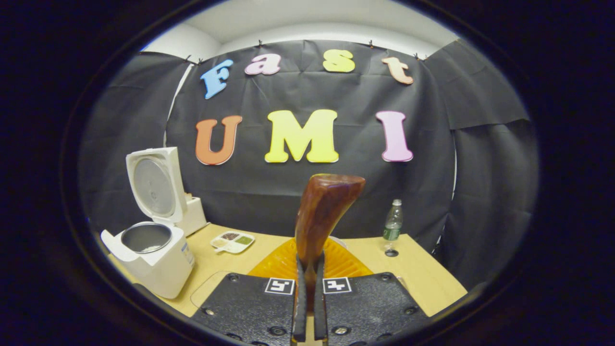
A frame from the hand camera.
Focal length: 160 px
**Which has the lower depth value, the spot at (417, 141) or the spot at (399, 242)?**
The spot at (399, 242)

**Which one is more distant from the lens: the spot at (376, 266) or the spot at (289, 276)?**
The spot at (376, 266)

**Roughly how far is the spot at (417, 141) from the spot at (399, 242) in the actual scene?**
Approx. 58.5 centimeters

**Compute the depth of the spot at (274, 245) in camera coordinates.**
Approx. 54.1 centimeters

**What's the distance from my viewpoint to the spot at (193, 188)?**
Approx. 70.9 centimeters

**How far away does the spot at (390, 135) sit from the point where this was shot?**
Approx. 65.9 centimeters

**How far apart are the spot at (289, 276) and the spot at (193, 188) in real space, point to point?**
Approx. 90.6 centimeters

